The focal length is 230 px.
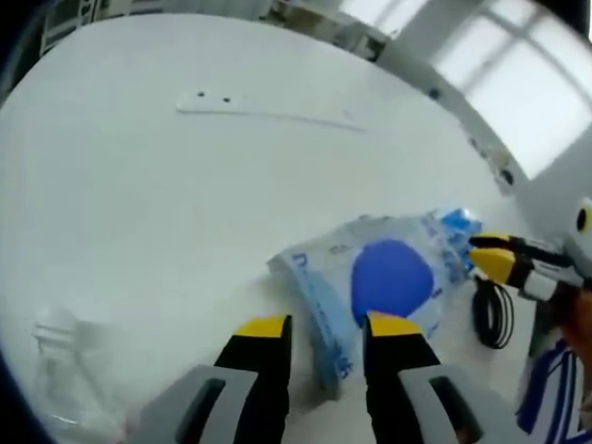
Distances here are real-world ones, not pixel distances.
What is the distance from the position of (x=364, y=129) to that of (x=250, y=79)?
0.198 metres

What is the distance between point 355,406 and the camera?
0.121 meters

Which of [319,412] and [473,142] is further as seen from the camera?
[473,142]

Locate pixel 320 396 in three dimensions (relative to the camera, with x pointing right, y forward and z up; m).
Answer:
(0.013, 0.120, -0.118)

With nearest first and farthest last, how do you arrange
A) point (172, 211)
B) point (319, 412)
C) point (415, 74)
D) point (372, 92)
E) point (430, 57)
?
point (319, 412), point (172, 211), point (372, 92), point (415, 74), point (430, 57)

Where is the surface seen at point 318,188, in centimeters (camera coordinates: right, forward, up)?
(2.2, 21.9, 3.3)

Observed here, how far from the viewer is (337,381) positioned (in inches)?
4.77

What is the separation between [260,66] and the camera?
322 millimetres

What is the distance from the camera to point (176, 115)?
195 mm

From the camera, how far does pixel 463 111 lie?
5.370ft

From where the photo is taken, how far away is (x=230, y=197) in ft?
0.574

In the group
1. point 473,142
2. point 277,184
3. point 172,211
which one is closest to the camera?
point 172,211

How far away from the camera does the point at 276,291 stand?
151 mm

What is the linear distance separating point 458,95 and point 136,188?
104.58 inches

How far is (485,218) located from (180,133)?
24.81 inches

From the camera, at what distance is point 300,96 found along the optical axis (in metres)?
0.310

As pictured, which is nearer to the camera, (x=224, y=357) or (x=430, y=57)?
(x=224, y=357)

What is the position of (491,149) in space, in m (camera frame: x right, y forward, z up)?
(1.364, 1.100, 0.518)

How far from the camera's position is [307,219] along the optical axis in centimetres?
19.5

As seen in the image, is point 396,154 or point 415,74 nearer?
point 396,154

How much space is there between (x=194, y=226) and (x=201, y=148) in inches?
3.13

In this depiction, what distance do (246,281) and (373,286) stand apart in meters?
0.098

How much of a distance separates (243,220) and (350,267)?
0.090 metres
